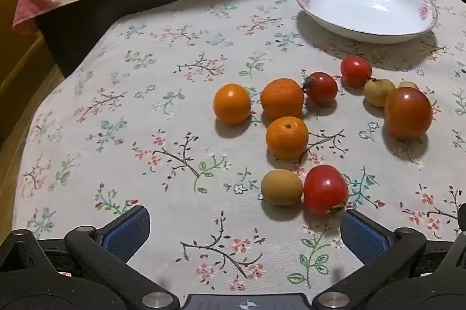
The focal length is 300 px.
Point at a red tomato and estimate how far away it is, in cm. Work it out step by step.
Pixel: (324, 185)
Endpoints: (326, 164), (326, 214)
Size in pixels = 214 - 164 = 50 px
Physical size ~ 3.2 cm
Depth = focal length * physical size / size in pixels = 300 * 3.2 / 50 = 19.2 cm
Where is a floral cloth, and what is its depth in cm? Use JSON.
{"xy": [129, 131], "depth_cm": 25.8}
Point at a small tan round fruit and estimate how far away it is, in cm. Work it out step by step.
Pixel: (282, 189)
Endpoints: (261, 187), (303, 187)
Size in pixels = 303 - 261 = 42 px
Physical size ~ 2.7 cm
Depth = focal length * physical size / size in pixels = 300 * 2.7 / 42 = 19.3 cm
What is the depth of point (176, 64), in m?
0.319
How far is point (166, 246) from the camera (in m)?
0.186
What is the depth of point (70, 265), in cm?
8.3
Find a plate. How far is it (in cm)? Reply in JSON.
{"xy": [360, 7], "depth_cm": 35.0}
